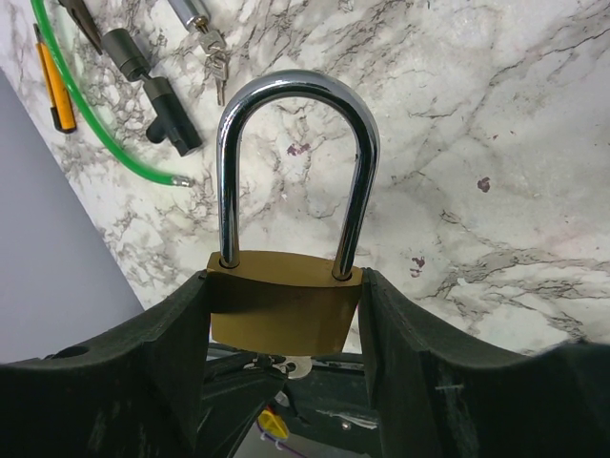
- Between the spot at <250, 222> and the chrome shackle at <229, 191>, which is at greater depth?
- The spot at <250, 222>.
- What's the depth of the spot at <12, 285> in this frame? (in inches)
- 24.3 in.
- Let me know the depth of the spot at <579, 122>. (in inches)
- 7.4 in.
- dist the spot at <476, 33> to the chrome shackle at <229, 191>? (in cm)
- 17.0 cm.
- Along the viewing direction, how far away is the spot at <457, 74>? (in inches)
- 8.4 in.
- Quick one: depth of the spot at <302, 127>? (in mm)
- 295 mm.
